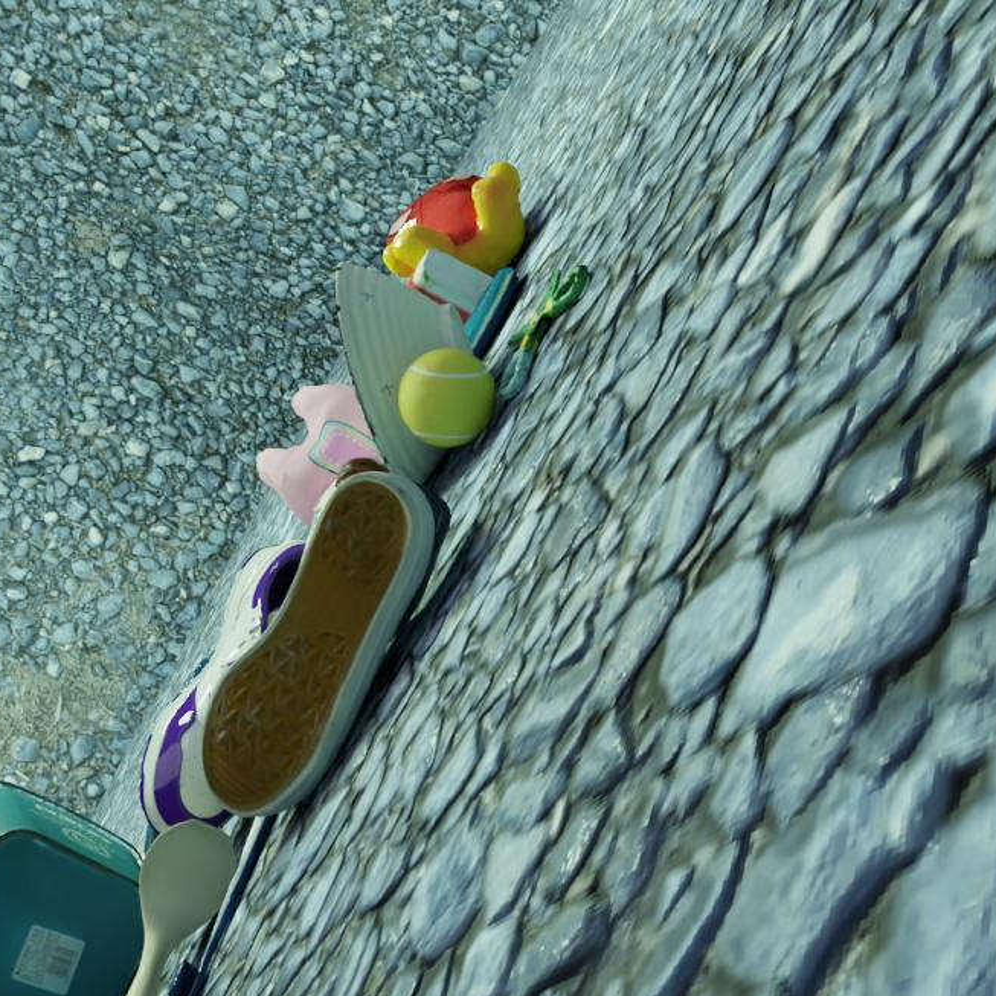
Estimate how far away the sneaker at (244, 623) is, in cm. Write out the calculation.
Opposite edges: (257, 552), (185, 822)
Physical size parallel to the image plane: about 19.9 cm
Size in pixels = sqrt((257 - 185)^2 + (822 - 552)^2) = 279 px
Focal length: about 1400 px
Distance from the camera = focal length * physical size / size in pixels = 1400 * 19.9 / 279 = 99.9 cm
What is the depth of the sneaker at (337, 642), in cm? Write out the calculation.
Opposite edges: (415, 483), (224, 808)
Physical size parallel to the image plane: about 22.1 cm
Size in pixels = sqrt((415 - 224)^2 + (808 - 483)^2) = 377 px
Distance from the camera = focal length * physical size / size in pixels = 1400 * 22.1 / 377 = 82.1 cm
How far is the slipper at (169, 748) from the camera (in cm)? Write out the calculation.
Opposite edges: (194, 675), (195, 819)
Physical size parallel to the image plane: about 12.9 cm
Size in pixels = sqrt((195 - 194)^2 + (819 - 675)^2) = 144 px
Distance from the camera = focal length * physical size / size in pixels = 1400 * 12.9 / 144 = 125.4 cm
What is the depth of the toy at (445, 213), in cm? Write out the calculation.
Opposite edges: (388, 235), (524, 235)
Physical size parallel to the image plane: about 12.9 cm
Size in pixels = 524 - 388 = 136 px
Distance from the camera = focal length * physical size / size in pixels = 1400 * 12.9 / 136 = 132.8 cm
